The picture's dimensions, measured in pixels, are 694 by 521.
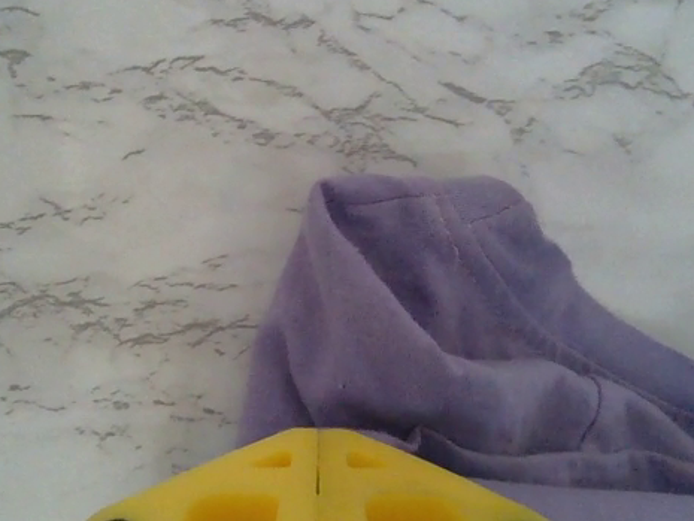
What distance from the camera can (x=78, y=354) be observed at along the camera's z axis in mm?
121

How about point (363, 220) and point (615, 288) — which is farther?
point (615, 288)

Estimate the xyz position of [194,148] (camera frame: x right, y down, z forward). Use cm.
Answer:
(-3.4, -2.5, 13.0)

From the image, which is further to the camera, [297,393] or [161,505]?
[297,393]

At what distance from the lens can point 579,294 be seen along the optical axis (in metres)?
0.159

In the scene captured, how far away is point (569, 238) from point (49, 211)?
0.429 ft

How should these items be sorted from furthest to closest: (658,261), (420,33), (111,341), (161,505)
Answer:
(658,261), (420,33), (111,341), (161,505)

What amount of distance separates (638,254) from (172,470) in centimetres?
13.9

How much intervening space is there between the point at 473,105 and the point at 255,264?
7.0cm

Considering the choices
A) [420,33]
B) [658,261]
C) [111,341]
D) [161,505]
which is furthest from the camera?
[658,261]

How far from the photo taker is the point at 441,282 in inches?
5.50

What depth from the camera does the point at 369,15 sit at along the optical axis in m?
0.144

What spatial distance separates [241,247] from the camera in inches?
5.24

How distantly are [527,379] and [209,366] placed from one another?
74 mm

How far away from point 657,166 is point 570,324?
2.22 inches

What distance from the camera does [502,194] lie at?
0.486 ft

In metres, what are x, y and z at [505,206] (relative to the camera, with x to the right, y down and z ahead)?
(0.039, -0.013, 0.148)

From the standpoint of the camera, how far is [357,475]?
0.075 meters

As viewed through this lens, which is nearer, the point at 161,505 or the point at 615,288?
the point at 161,505

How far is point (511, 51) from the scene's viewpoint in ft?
0.517

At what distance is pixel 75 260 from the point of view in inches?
4.77

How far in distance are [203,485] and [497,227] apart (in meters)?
0.100

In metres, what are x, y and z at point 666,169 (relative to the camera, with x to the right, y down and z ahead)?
(0.093, -0.026, 0.175)
